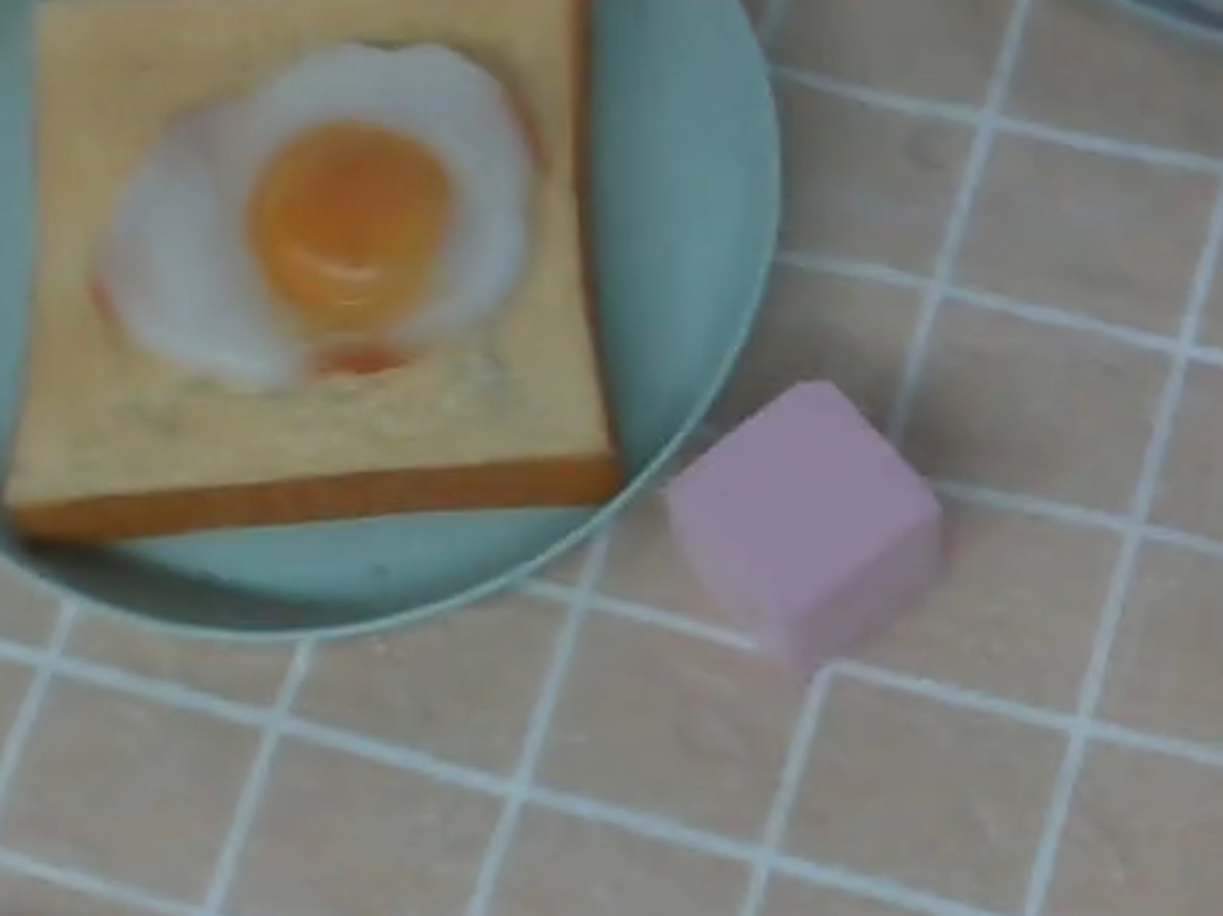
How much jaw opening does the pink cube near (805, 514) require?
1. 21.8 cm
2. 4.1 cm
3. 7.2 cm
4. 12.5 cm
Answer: 2.
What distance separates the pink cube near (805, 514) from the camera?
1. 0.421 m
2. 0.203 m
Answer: 1.
